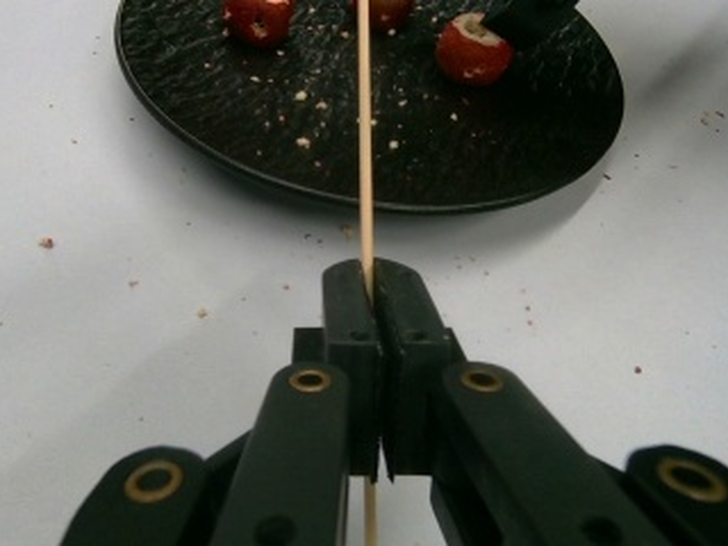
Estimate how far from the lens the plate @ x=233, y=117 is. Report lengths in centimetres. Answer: 17.2 cm
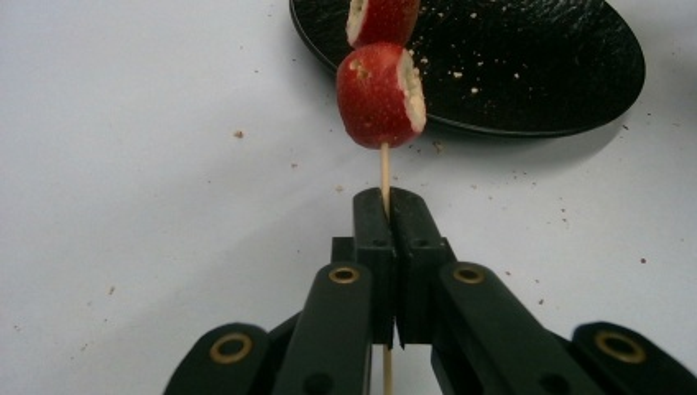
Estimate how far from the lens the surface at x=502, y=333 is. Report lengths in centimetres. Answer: 5.4 cm
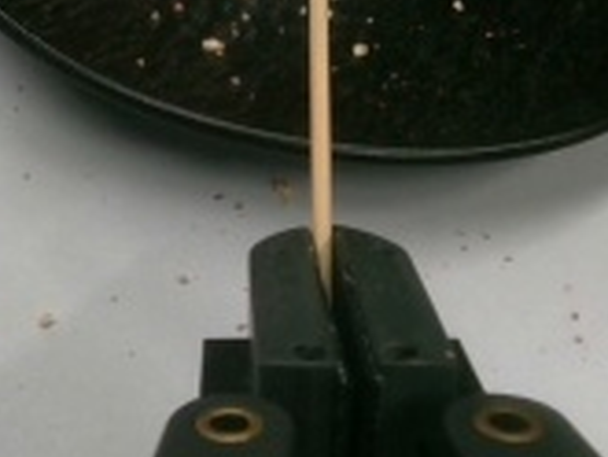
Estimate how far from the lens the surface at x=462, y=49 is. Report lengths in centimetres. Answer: 19.0 cm
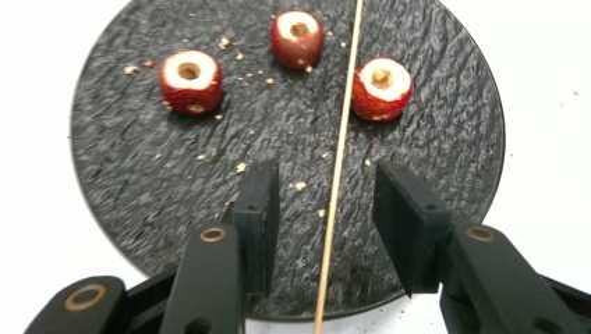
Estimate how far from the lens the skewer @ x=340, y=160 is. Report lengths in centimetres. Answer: 14.8 cm
